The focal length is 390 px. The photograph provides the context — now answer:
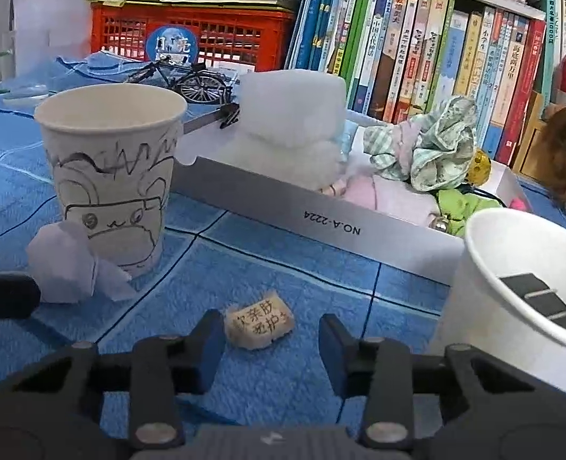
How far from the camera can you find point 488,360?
7.7cm

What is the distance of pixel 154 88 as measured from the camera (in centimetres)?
19.4

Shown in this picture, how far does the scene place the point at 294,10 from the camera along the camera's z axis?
0.501 metres

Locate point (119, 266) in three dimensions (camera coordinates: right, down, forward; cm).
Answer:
(-8.3, 1.9, 19.0)

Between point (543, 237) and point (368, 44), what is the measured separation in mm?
465

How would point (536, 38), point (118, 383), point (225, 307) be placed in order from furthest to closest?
point (536, 38) > point (225, 307) > point (118, 383)

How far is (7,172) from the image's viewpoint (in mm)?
263

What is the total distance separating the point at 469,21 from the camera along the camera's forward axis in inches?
18.25

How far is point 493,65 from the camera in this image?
0.472 m

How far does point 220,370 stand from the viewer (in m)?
0.160

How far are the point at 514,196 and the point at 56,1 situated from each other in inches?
28.07

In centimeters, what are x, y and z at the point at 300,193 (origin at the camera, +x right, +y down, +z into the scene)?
(1.1, -2.2, 24.0)

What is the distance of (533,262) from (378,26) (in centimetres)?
47.3

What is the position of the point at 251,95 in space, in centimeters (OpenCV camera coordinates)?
(-2.2, -9.4, 26.6)

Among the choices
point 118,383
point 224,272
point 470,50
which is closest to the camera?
point 118,383

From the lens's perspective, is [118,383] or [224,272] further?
[224,272]

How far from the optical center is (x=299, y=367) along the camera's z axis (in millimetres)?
168

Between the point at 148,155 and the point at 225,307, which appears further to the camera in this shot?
the point at 225,307

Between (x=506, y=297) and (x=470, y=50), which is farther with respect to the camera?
(x=470, y=50)

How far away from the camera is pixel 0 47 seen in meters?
0.441

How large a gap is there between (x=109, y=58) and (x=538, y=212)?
0.682 m

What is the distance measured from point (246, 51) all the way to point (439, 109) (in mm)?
365

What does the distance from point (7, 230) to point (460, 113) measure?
1.016 feet
